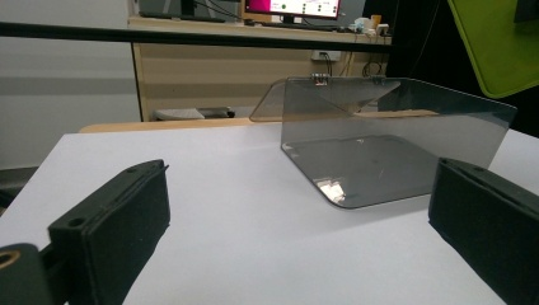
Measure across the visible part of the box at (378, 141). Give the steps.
True span ≈ 26.0 cm
Opposite edges: (281, 144), (502, 138)
Apparent span = √((502 − 281)² + (144 − 138)²) = 221 px
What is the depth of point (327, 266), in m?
0.212
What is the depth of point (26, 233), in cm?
21.9
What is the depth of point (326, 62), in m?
1.577
